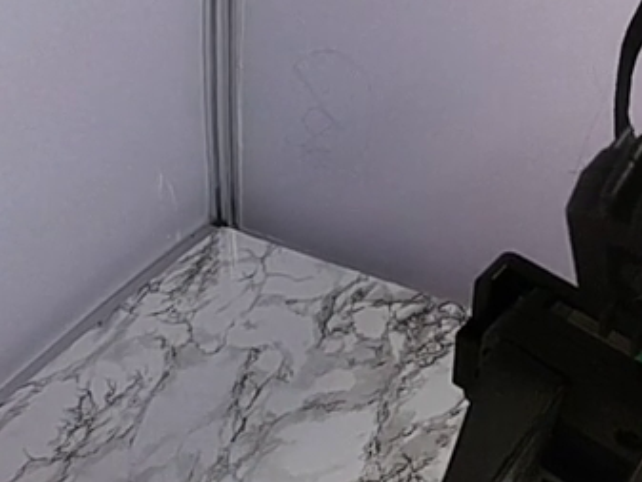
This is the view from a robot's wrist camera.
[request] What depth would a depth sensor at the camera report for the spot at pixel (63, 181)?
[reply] 0.640 m
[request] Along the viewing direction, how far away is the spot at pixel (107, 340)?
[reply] 0.667 m
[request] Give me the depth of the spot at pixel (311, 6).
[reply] 0.708 m
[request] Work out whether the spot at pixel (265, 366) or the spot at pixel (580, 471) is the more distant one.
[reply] the spot at pixel (265, 366)
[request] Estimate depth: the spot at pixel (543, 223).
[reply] 0.682 m
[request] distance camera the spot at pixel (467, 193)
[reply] 0.714 m
